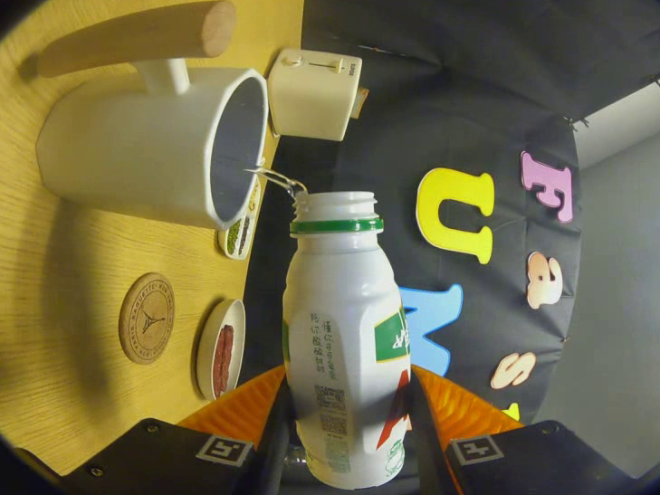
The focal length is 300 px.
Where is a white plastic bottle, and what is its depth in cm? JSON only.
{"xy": [345, 325], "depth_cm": 9.8}
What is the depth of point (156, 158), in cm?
8.6
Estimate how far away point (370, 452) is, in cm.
10.3
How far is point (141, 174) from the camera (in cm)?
8.9
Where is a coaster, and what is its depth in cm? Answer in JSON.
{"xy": [148, 302], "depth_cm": 19.3}
